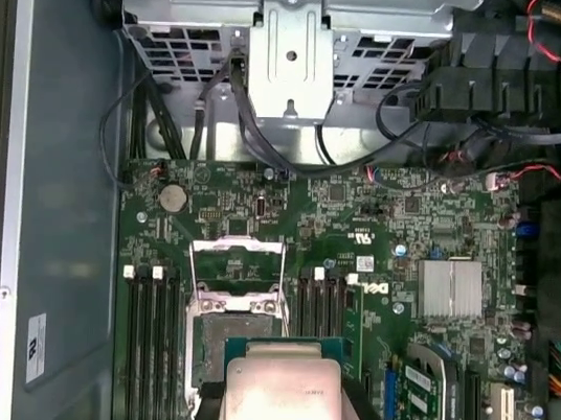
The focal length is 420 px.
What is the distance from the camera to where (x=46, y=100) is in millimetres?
197

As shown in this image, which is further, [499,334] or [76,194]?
[499,334]

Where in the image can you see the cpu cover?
[240, 247]

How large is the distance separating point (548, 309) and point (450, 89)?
0.545ft

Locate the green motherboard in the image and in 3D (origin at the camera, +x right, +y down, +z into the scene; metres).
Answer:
(398, 226), at (0.089, 0.013, 0.320)

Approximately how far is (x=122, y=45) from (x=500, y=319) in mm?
352

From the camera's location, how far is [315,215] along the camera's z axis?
0.316m

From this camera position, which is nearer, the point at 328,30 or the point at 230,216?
the point at 328,30

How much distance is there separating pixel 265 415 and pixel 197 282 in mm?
170

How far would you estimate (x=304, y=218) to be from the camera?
1.035 ft

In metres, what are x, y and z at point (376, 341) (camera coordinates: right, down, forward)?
(0.072, 0.099, 0.311)

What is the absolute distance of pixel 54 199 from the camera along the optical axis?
207 millimetres

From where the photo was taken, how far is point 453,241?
0.322m

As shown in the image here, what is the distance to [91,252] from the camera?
10.14 inches

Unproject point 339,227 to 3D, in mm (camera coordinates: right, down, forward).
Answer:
(44, 13, 317)

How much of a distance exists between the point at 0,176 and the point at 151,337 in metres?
0.178

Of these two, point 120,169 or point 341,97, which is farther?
point 341,97

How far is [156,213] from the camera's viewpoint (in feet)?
1.007

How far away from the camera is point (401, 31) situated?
9.89 inches
